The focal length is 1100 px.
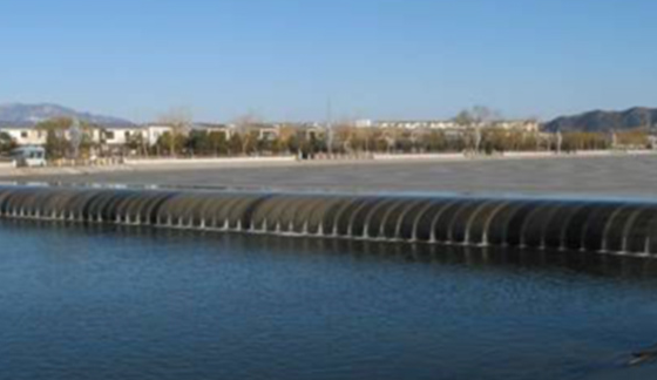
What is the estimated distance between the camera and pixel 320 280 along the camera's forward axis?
1536cm

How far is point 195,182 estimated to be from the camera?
42102mm

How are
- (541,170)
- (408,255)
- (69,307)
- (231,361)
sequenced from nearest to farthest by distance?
1. (231,361)
2. (69,307)
3. (408,255)
4. (541,170)

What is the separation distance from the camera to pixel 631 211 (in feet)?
60.5

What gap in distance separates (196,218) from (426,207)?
599cm

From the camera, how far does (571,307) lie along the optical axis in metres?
12.4

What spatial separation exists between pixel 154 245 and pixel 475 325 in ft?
35.6

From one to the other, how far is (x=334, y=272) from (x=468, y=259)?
2.44m

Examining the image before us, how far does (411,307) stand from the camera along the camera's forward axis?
12.7m

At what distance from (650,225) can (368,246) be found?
4.98 m

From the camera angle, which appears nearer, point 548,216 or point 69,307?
point 69,307

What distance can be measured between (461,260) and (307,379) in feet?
28.2

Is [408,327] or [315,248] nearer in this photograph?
[408,327]

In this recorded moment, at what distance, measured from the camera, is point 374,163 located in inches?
2911

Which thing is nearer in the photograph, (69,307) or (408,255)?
(69,307)

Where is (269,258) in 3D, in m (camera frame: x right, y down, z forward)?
(-0.98, 1.14, 18.37)

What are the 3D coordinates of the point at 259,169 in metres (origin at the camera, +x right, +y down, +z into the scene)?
(-3.74, -1.12, 60.50)

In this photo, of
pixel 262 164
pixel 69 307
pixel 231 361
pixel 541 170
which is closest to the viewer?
pixel 231 361

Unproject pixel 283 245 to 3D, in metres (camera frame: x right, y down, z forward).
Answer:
(-0.83, 1.03, 20.36)

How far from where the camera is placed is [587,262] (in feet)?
54.7

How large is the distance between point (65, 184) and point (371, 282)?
2863 cm

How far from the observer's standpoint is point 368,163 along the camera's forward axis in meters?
74.0

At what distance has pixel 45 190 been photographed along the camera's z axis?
30.2m
